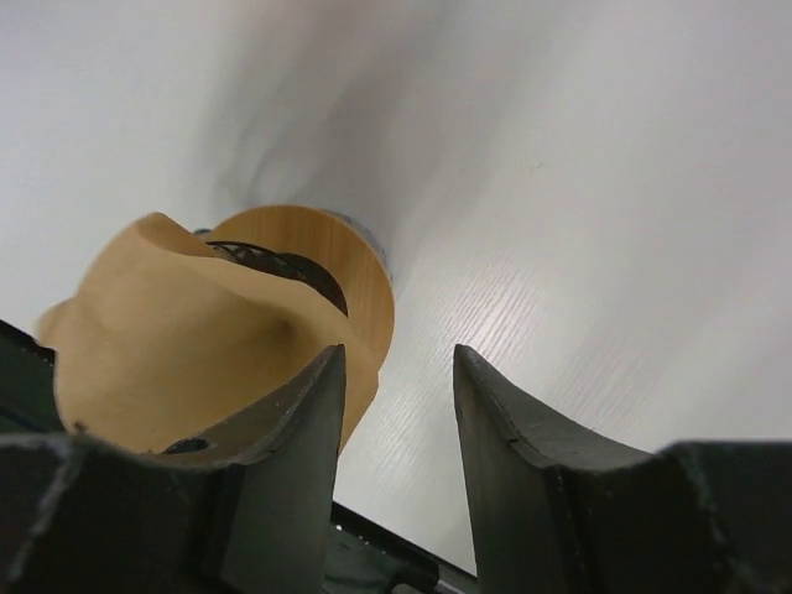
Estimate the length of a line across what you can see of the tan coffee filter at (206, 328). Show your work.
Actual size ~ 15.8 cm
Endpoints: (38, 334), (392, 322)
Size in the image = sqrt((392 - 38)**2 + (334 - 322)**2) = 354 px
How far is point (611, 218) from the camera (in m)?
0.35
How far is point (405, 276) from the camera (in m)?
0.37
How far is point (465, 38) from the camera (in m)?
0.33
